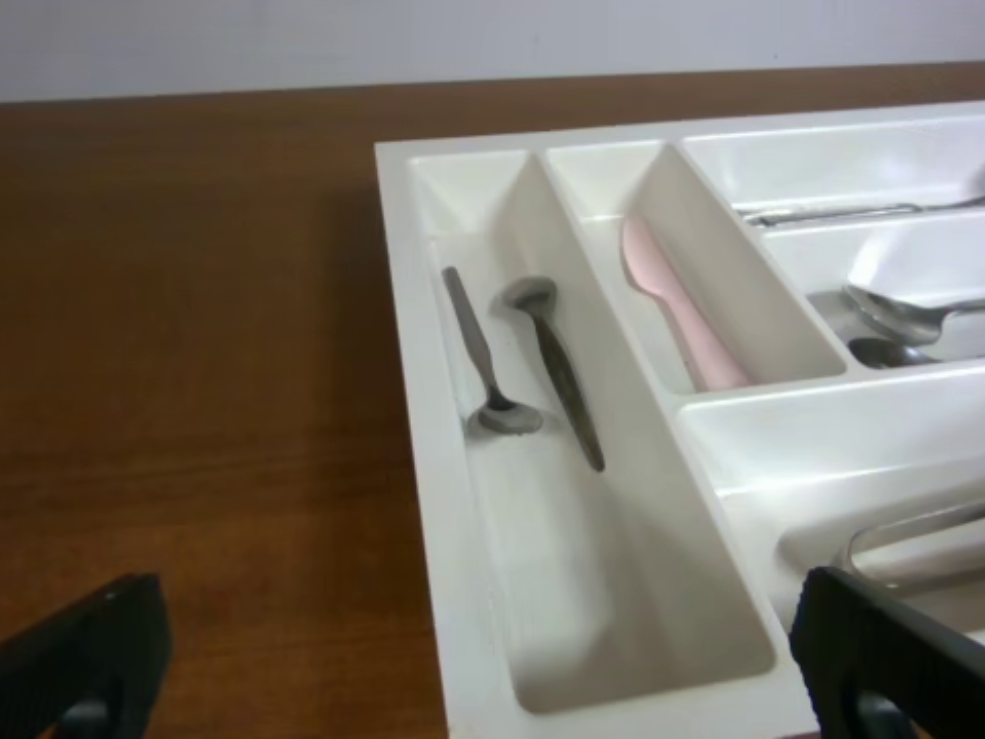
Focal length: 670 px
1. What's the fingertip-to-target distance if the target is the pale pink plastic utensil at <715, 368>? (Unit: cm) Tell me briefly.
roughly 25.7 cm
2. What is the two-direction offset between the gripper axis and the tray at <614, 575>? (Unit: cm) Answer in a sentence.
The gripper should go 4.8 cm right and 10.6 cm down.
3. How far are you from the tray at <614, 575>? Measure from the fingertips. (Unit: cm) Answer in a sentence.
I estimate 16.7 cm.
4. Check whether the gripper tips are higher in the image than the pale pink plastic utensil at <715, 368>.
No.
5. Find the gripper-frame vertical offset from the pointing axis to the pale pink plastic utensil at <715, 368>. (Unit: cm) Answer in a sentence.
The gripper should go 6.9 cm down.
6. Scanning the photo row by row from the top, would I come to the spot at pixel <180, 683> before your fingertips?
No.
